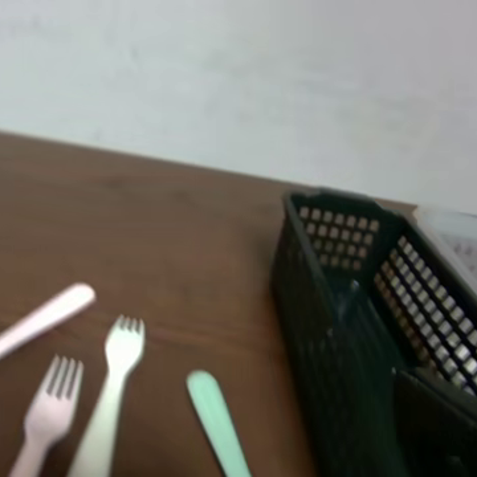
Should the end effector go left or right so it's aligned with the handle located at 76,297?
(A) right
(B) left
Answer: B
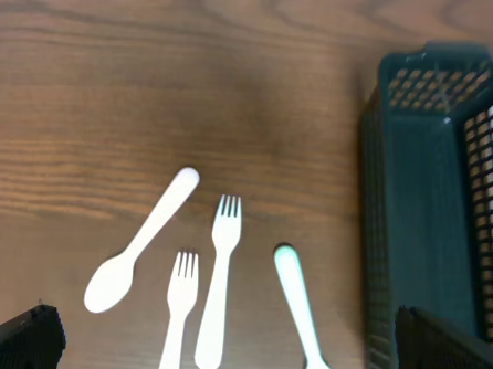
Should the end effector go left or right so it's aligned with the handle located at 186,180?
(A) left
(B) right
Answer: A
